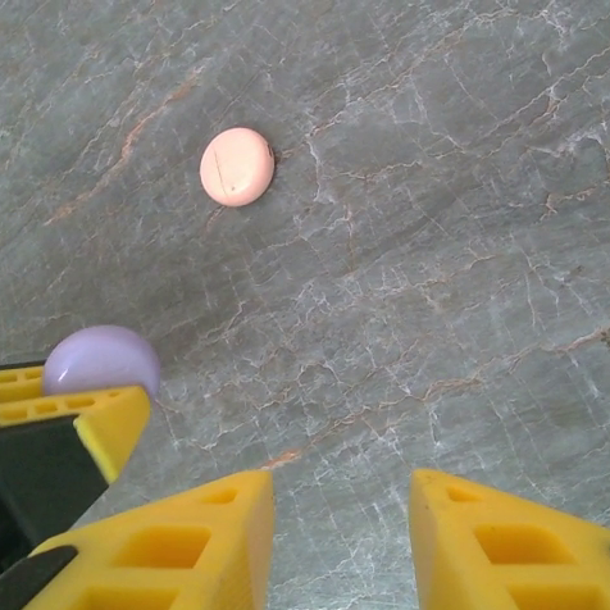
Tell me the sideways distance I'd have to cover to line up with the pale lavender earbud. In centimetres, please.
Left by 10.3 cm.
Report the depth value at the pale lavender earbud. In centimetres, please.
Approximately 22.1 cm.
